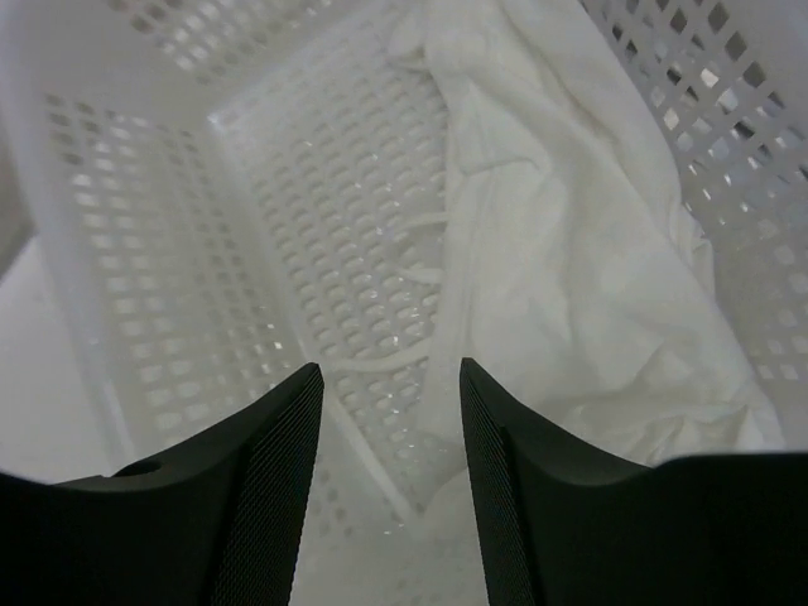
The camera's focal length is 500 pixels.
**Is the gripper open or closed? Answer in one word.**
Open

**how much further forward from fingertips to the clothes near 575,240
Reply in plain English.**
The forward distance from the fingertips along the approach axis to the clothes near 575,240 is 0.087 m.

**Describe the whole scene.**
The camera looks down into a white plastic basket with many small holes in its sides and bottom. A crumpled white cloth lies along the right side of the basket. Two black gripper fingers reach in from the bottom of the view.

**If you want to line up with the clothes near 575,240, is it a left or a right move? Reply in plain English.**
Relative to my fingers, the clothes near 575,240 are on my right.

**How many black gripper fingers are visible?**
There are two black gripper fingers.

